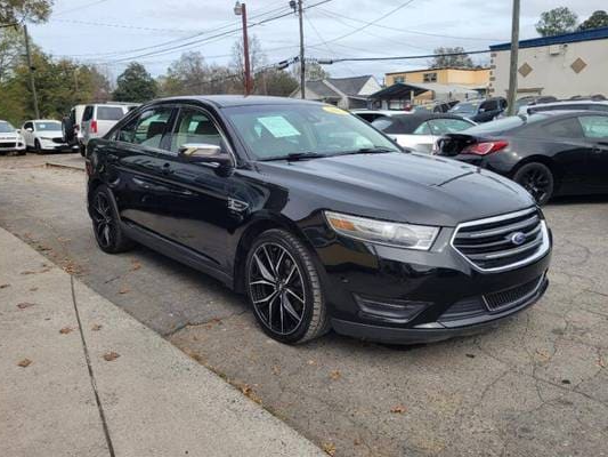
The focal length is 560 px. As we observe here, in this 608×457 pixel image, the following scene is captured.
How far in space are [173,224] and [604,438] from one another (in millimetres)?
3348

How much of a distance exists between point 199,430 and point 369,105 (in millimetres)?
44155

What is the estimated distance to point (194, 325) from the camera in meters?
4.03

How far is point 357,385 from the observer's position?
123 inches

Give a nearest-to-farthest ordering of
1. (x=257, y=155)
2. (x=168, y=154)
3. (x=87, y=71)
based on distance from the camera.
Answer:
(x=257, y=155)
(x=168, y=154)
(x=87, y=71)

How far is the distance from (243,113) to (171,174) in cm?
79

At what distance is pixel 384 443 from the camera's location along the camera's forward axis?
261 cm

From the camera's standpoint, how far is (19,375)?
131 inches

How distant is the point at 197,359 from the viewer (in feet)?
11.5

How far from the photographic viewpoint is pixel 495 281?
3.13 m

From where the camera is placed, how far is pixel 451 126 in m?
10.1

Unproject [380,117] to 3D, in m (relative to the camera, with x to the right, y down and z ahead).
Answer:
(1.49, -2.16, 10.85)

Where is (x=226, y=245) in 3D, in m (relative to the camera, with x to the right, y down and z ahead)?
(-0.55, 0.12, 3.96)

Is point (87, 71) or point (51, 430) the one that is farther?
point (87, 71)

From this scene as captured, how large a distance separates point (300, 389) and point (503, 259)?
1371 millimetres

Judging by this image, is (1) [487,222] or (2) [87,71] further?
(2) [87,71]

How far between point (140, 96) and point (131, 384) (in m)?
72.8

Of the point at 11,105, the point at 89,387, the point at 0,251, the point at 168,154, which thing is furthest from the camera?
the point at 11,105

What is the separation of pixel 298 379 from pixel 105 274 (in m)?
2.78

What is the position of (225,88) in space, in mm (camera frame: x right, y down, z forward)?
(-9598, -17054, 68405)

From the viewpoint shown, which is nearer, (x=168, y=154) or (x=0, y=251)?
(x=168, y=154)

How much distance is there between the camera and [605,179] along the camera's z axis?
7.59 metres

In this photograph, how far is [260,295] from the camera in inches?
148
